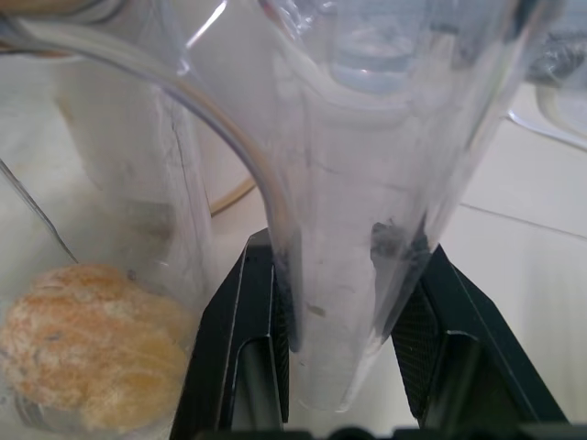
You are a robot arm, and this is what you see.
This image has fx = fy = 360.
Compared with point (147, 324), is point (265, 284) closer to the camera? Return JSON.

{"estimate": true}

Which is closer to where the photo was taken from, point (490, 306) or point (131, 298)? Return JSON.

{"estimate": "point (490, 306)"}

what's the gap in depth from point (266, 303) to point (537, 116)
Answer in metres. Return JSON.

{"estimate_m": 0.282}

